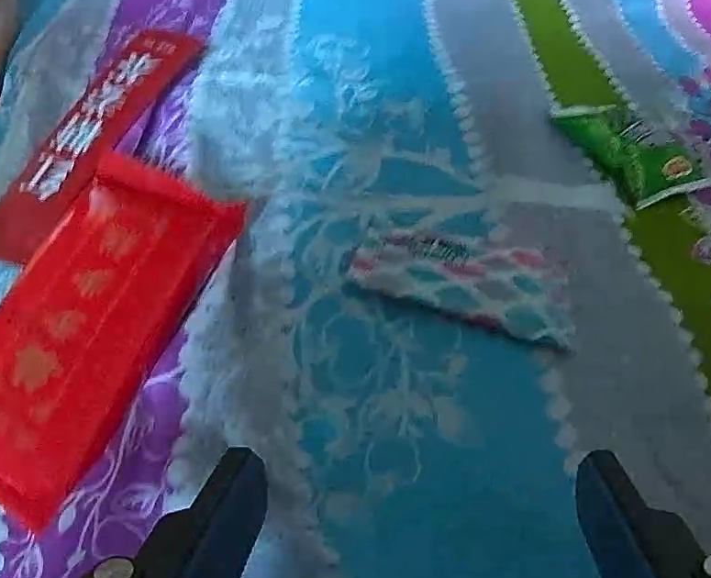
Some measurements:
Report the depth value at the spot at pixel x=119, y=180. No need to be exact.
0.18 meters
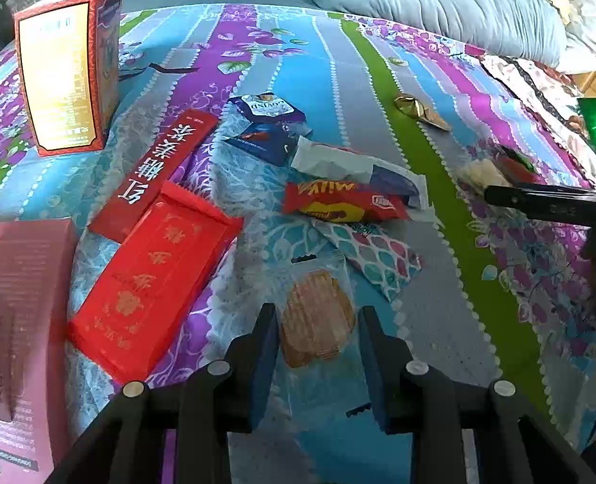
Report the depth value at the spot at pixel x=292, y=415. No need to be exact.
0.12 meters
